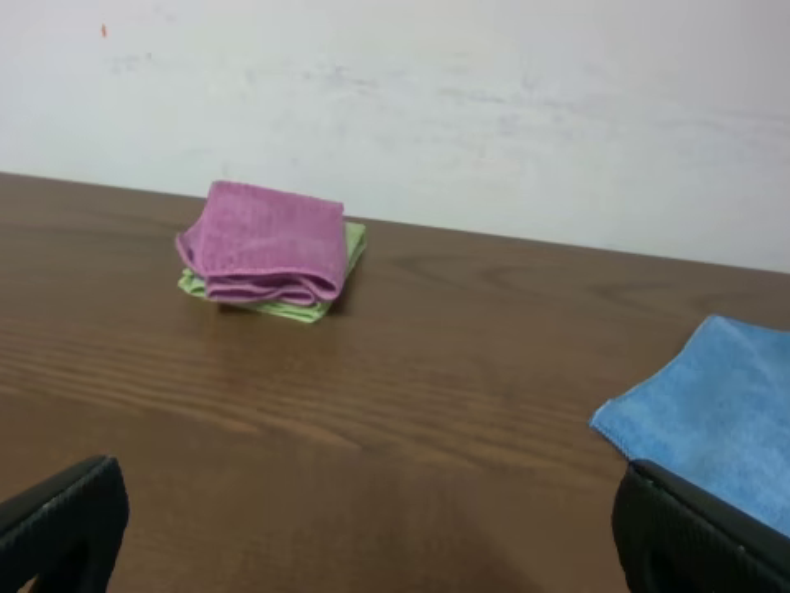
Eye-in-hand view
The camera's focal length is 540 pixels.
Estimate the straight-line distance from the gripper tips to the purple cloth at (x=265, y=246).
34.5 cm
